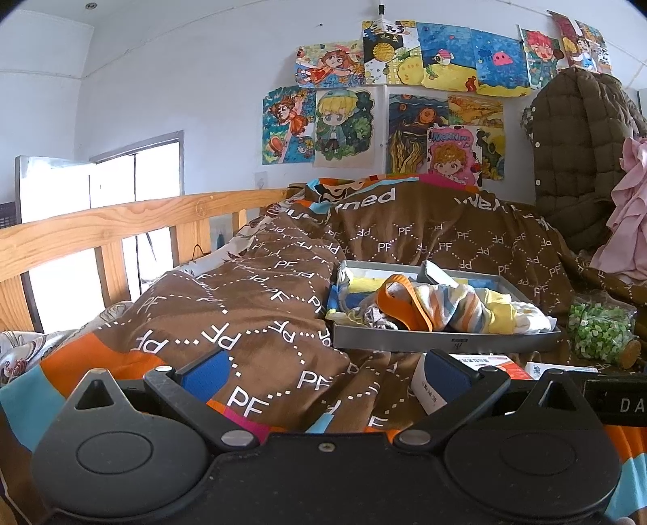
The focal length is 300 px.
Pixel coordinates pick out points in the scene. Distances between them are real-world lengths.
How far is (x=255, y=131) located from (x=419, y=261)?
3.462 ft

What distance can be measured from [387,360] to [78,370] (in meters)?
0.328

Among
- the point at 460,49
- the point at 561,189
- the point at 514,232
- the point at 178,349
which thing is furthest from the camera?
the point at 460,49

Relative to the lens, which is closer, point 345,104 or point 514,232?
point 514,232

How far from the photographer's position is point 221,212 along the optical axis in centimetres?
68.3

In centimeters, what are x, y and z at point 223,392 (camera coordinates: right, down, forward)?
(-8.6, 9.4, 22.7)

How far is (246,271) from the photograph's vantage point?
17.61 inches

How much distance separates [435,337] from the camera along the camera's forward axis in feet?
1.209

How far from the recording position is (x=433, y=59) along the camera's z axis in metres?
1.009

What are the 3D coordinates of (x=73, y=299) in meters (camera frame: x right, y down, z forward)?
(-1.549, 0.130, 1.356)

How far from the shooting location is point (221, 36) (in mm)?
1149

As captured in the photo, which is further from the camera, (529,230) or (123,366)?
(529,230)

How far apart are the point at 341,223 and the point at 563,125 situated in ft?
2.735

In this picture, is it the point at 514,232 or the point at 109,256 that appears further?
the point at 514,232

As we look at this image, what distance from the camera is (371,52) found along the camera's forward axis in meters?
1.054

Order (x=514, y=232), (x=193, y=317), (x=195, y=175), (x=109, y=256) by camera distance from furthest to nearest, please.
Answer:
(x=195, y=175) > (x=514, y=232) > (x=109, y=256) > (x=193, y=317)

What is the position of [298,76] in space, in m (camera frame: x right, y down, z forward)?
(-0.131, -0.913, 1.145)

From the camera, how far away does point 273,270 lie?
497 millimetres

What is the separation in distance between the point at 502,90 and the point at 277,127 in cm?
104.1

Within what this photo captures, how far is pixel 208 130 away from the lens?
4.329 ft

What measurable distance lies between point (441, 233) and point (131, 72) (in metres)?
2.063

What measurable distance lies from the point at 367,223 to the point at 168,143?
52.36 inches

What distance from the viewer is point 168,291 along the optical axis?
0.972 ft
